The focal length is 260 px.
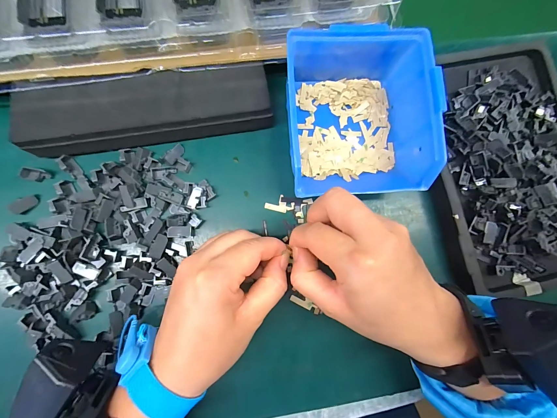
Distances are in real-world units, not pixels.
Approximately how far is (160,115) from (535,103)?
1.205 ft

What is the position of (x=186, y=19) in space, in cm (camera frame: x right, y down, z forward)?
(-7.7, -15.7, 21.5)

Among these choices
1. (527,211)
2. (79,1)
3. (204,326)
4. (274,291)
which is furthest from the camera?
(527,211)

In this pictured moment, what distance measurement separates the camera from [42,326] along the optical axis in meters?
0.221

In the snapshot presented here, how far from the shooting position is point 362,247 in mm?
150

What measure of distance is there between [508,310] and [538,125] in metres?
0.226

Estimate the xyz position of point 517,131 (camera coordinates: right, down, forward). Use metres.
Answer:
(0.241, -0.078, 0.261)

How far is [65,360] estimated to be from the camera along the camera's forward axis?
0.151m

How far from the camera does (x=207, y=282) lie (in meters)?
0.152

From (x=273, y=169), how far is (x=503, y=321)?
0.201m

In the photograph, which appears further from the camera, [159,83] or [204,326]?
[159,83]

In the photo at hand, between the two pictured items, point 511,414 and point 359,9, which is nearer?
point 511,414

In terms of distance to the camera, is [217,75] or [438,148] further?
[217,75]

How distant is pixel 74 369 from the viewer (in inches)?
5.92

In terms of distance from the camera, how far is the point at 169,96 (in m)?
0.229

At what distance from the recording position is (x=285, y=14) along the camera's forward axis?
0.221m

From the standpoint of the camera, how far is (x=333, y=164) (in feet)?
0.842

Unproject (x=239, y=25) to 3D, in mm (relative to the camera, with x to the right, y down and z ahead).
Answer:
(-32, -154, 218)

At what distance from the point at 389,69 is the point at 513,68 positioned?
13.1 centimetres

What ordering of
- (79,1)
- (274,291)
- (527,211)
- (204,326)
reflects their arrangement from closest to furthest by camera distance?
(204,326), (274,291), (79,1), (527,211)

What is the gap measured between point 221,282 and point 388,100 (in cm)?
24.7

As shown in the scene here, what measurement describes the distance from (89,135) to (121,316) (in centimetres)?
16.2

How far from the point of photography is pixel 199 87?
23.2cm
